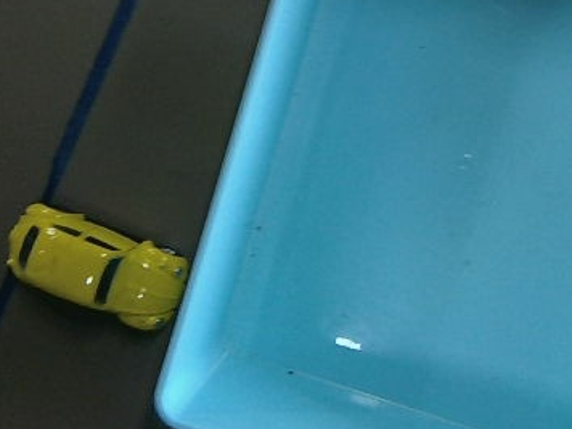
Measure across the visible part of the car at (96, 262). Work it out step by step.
Actual span ≈ 4.4 cm
Edge pixels: (80, 303), (109, 230)
Span in pixels = √((109 - 80)² + (303 - 230)²) = 79 px
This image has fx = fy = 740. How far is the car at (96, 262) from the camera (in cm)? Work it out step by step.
Depth = focal length × actual span / span in pixels = 740 × 4.4 / 79 = 41.2 cm
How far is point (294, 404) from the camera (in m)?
0.408
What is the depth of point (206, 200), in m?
0.455
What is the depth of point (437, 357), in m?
0.446
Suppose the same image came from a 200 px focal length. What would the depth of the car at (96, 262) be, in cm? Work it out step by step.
Depth = focal length × actual span / span in pixels = 200 × 4.4 / 79 = 11.1 cm
